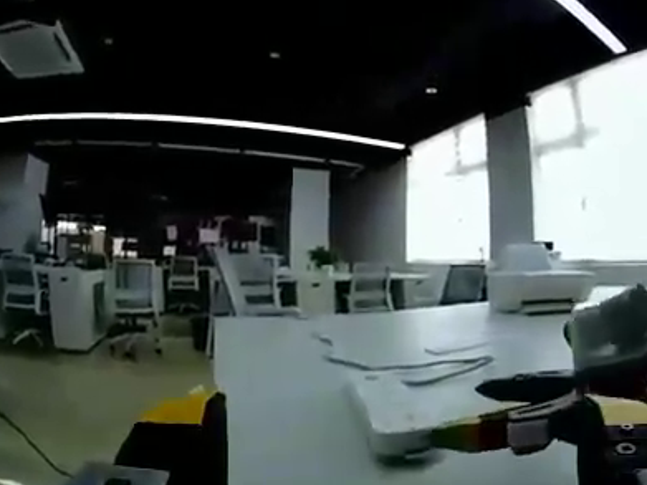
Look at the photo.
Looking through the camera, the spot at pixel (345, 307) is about 3.73m away.
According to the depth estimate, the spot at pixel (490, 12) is 2.09m from the camera.
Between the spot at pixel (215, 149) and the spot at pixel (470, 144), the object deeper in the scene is the spot at pixel (215, 149).
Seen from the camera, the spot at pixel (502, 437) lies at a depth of 0.20m.
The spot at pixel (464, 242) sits 3.97m from the camera.
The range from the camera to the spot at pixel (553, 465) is 0.23m.
